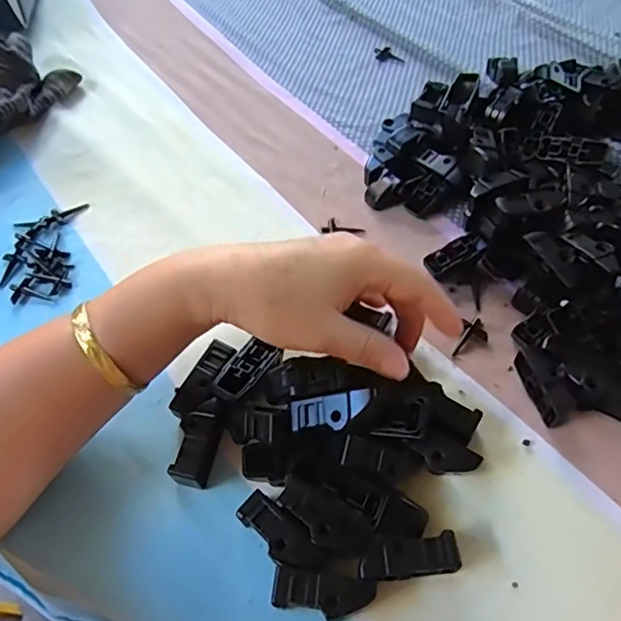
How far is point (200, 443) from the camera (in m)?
0.301
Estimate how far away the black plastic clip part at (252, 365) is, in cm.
32.0
